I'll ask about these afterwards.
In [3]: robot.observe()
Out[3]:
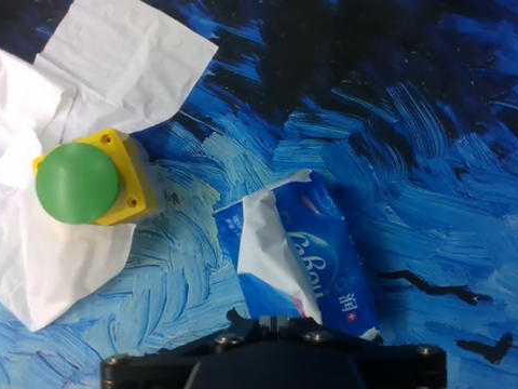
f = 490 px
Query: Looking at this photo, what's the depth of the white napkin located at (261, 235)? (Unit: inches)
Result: 13.9 in.
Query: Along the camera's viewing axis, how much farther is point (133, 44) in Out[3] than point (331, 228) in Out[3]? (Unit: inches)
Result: 2.5 in.
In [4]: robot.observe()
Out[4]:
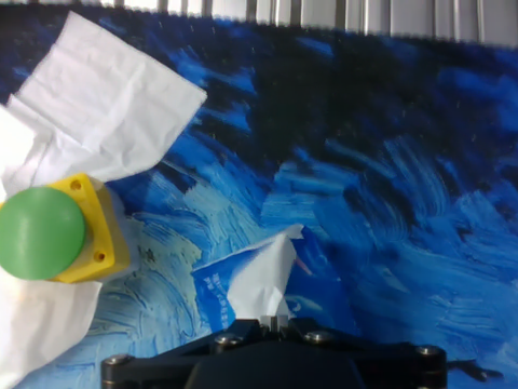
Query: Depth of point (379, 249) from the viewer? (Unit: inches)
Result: 15.0 in.
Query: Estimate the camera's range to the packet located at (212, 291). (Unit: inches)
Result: 13.4 in.
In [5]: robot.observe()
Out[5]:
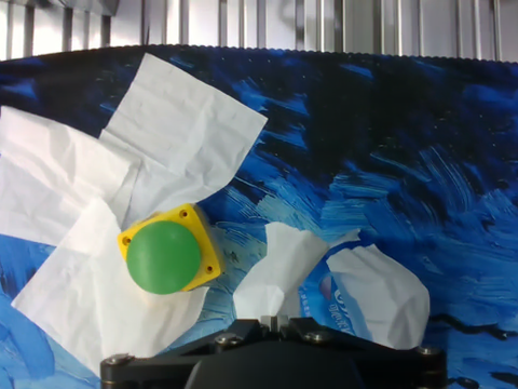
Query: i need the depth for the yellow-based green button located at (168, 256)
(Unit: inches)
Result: 15.6 in.
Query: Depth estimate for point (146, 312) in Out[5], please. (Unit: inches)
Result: 16.7 in.
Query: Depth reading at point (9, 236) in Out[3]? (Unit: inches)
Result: 17.4 in.
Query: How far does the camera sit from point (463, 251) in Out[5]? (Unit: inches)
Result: 18.4 in.
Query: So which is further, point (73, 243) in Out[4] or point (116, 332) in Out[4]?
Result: Point (116, 332) in Out[4].
